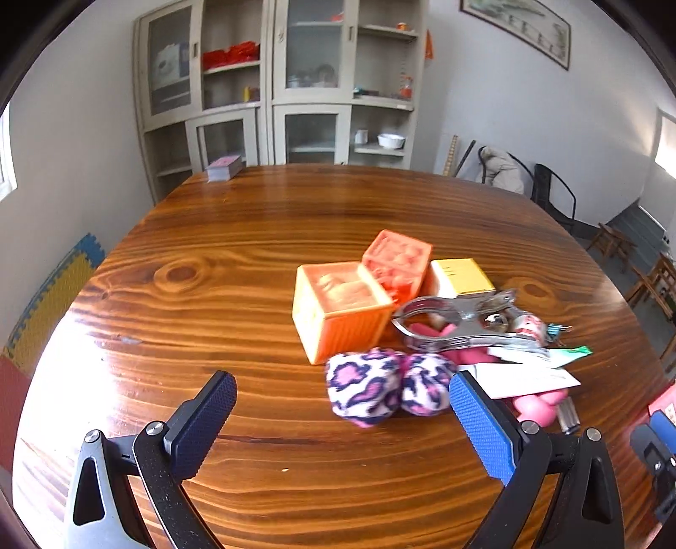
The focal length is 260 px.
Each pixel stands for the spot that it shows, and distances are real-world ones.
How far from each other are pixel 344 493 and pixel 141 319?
9.80 inches

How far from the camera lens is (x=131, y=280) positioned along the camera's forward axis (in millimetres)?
254

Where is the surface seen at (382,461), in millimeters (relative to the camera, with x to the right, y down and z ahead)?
(27, 107, 145)

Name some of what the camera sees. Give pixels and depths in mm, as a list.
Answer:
- yellow box [463, 277]: 203 mm
- card deck [224, 167]: 478 mm
- wooden table [211, 262]: 282 mm
- metal clip [456, 321]: 176 mm
- pink-and-purple spotted scrunchie [380, 391]: 147 mm

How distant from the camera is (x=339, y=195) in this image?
435 millimetres

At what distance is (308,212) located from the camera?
1.242 feet

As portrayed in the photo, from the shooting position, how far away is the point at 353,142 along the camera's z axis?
57.44 inches

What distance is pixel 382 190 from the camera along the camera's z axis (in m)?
0.463

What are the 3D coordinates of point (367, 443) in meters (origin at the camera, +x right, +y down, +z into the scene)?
(0.017, 0.098, 0.154)

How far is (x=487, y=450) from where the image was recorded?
0.067 meters

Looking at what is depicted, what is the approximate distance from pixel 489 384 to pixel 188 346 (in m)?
0.243

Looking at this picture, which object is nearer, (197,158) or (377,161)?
(197,158)

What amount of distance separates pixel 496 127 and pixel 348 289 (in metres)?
2.212

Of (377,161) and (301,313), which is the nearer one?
(301,313)

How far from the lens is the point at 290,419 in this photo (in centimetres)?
16.3

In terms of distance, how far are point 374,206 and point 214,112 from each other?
130.6 cm

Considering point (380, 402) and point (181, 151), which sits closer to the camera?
point (380, 402)

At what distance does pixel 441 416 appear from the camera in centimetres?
16.9
